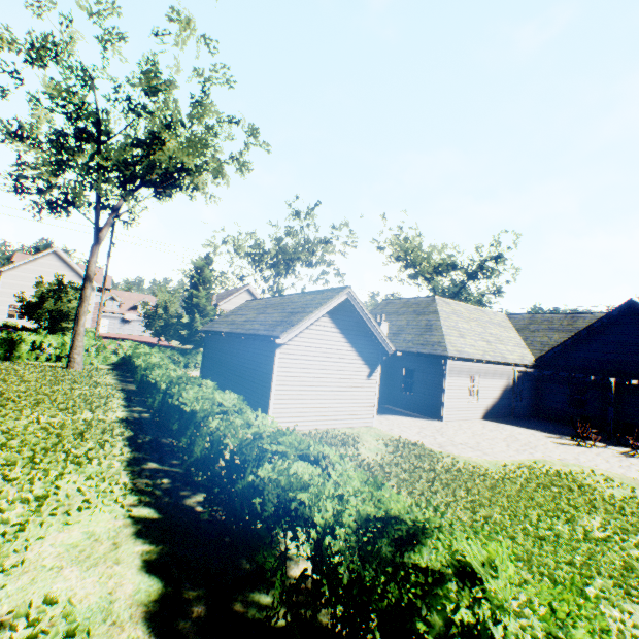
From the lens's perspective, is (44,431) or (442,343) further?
(442,343)

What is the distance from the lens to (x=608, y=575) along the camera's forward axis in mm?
5519

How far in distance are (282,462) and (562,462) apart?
1256 cm

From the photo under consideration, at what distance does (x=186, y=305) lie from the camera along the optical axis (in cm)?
4535

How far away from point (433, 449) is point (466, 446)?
182 centimetres

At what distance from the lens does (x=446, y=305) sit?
24.3 m

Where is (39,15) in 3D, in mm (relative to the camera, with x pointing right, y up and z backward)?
(-14344, 15558, -16758)

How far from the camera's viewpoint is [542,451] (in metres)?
13.3

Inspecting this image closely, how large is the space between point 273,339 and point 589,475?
1120 cm

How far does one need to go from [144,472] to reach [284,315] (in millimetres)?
7732

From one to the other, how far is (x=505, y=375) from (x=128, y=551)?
70.6ft

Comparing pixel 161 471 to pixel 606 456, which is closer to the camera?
pixel 161 471

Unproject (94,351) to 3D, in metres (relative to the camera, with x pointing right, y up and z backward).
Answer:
(-16.92, -2.44, -24.87)

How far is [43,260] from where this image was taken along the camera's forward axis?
44.8 meters

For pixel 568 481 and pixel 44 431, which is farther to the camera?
pixel 568 481

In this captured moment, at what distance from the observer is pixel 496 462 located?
1127 centimetres

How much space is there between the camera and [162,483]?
6897 mm

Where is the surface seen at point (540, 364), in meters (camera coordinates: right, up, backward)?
(15.26, -3.09, -22.76)

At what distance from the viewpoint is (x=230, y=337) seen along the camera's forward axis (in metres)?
16.6

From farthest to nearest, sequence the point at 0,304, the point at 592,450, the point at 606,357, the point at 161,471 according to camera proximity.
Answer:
the point at 0,304
the point at 606,357
the point at 592,450
the point at 161,471

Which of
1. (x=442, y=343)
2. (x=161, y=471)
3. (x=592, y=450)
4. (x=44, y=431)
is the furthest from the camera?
(x=442, y=343)

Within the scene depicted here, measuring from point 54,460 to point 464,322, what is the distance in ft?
74.0

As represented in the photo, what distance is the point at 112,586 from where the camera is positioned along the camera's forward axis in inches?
160
